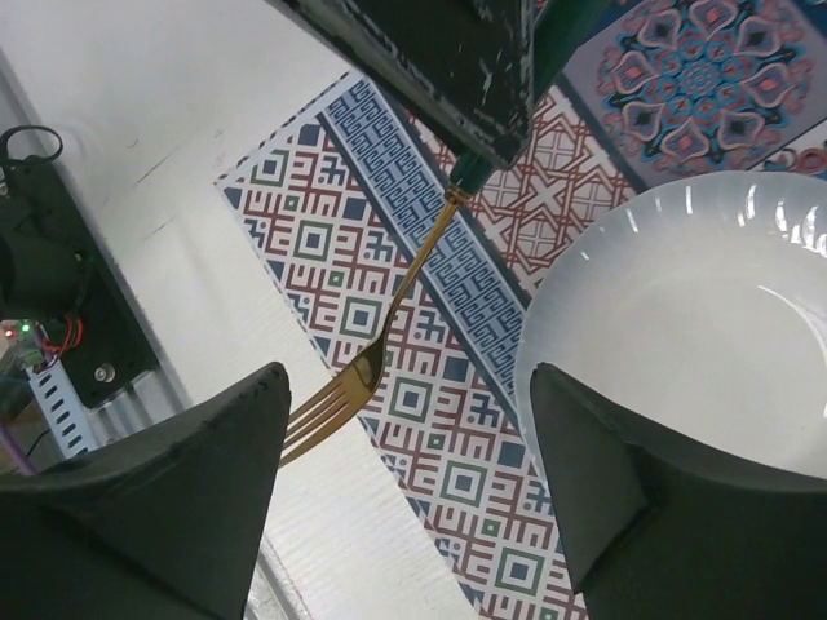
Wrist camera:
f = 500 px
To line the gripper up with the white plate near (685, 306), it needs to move 14.9 cm to the right.
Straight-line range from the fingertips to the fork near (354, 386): 2.2 cm.
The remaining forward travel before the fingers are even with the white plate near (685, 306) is 9.5 cm.
